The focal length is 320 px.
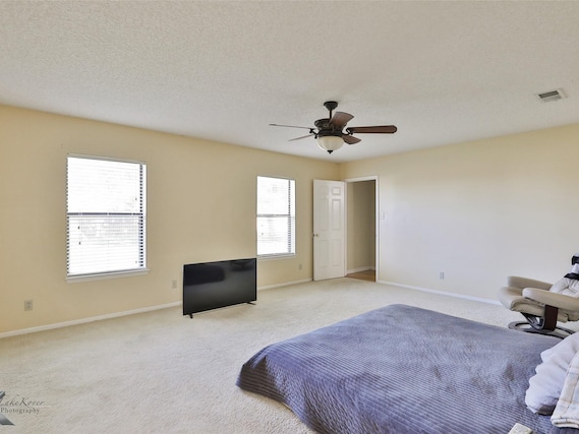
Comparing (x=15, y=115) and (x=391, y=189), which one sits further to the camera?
(x=391, y=189)

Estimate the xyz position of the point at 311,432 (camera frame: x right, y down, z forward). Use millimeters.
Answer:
(135, 1294, 1893)

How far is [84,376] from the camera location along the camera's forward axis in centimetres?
260

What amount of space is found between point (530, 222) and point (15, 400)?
592 centimetres

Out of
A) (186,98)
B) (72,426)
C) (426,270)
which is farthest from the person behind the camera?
(426,270)

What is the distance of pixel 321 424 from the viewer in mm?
1794

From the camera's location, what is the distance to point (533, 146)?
4413mm

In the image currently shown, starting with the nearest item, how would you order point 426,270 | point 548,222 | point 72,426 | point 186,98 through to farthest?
point 72,426
point 186,98
point 548,222
point 426,270

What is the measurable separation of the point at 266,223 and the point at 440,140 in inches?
127

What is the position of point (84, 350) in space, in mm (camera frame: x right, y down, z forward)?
(-2006, 1308, 3117)

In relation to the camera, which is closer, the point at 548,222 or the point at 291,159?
the point at 548,222

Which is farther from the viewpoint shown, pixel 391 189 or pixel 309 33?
pixel 391 189

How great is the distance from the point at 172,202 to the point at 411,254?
4.23 metres

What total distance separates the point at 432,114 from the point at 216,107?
251cm

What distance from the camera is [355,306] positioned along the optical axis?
4605 millimetres

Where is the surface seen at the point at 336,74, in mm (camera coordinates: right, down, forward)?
(403, -1224, 2710)

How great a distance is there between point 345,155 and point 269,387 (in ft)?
15.6

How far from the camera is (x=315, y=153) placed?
6016mm

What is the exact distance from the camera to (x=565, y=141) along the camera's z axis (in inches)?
163

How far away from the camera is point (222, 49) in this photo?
7.59 feet

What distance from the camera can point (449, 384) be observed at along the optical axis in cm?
163

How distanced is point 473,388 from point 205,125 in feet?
12.9

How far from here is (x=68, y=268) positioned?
385cm
